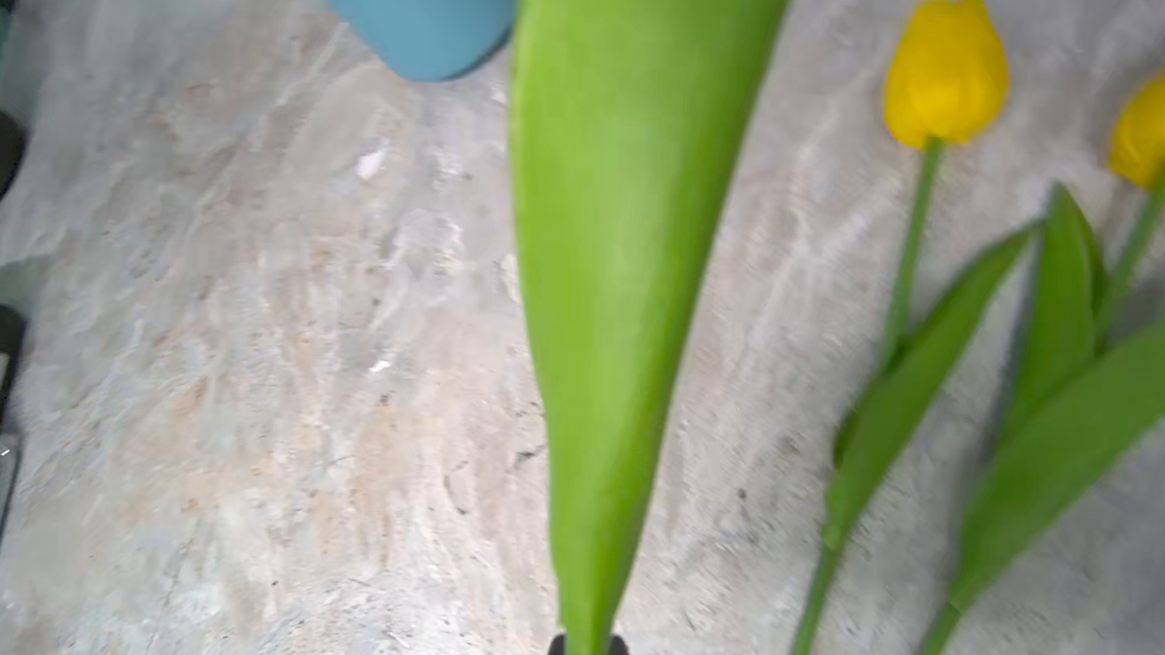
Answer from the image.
Range to the yellow tulip bud at [947, 79] (cm)? A rough figure will do. Don't use digits.
Seventeen centimetres.
How long is the yellow tulip bud at [947, 79] in actual size (cm)? A rough figure will do. Don't use digits.
Five centimetres.
